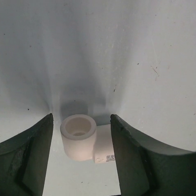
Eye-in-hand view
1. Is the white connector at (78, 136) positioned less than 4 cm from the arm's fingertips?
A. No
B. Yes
B. Yes
